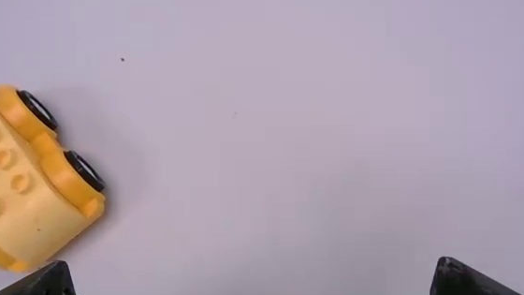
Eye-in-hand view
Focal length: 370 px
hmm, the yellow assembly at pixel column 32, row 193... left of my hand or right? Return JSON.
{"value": "left"}
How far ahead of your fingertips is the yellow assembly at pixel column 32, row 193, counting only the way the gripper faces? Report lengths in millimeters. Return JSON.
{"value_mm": 68}
